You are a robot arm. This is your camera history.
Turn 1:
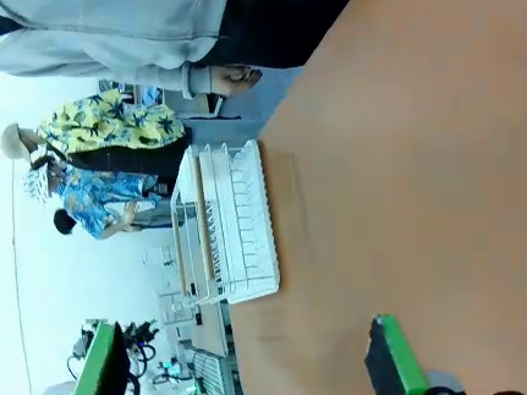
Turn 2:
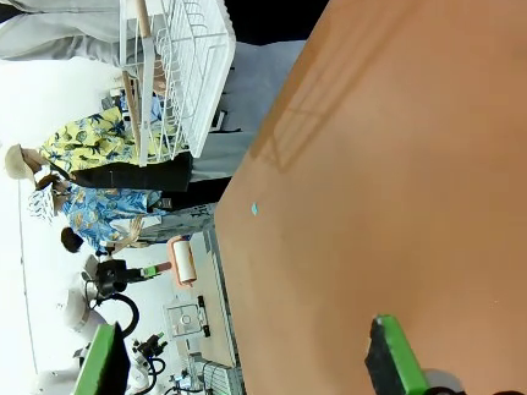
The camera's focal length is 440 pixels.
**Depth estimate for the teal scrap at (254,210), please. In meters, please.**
The teal scrap at (254,210) appears at a camera distance of 0.98 m.

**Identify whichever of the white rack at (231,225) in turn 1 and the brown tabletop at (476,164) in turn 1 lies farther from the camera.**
Between the white rack at (231,225) in turn 1 and the brown tabletop at (476,164) in turn 1, the greater distance from the camera belongs to the white rack.

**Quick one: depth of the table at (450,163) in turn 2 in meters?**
The table at (450,163) in turn 2 is at a depth of 0.38 m.

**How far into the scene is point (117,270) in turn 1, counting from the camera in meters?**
The camera is separated from point (117,270) in turn 1 by 3.81 m.

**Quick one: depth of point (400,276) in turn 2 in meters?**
The estimated depth of point (400,276) in turn 2 from the camera is 0.47 m.

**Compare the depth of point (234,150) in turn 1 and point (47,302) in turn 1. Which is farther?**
Out of point (234,150) in turn 1 and point (47,302) in turn 1, the one further from the camera is point (47,302) in turn 1.

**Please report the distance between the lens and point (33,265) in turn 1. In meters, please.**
Point (33,265) in turn 1 appears at a camera distance of 3.53 m.

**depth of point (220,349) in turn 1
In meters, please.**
From where the picture was taken, point (220,349) in turn 1 is about 2.04 m away.

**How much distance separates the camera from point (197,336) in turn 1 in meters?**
As far as I can tell, point (197,336) in turn 1 is 2.54 m from the camera.

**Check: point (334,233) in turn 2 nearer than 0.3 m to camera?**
no

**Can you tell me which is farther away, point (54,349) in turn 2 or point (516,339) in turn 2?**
Of point (54,349) in turn 2 and point (516,339) in turn 2, the more remote from the camera is point (54,349) in turn 2.

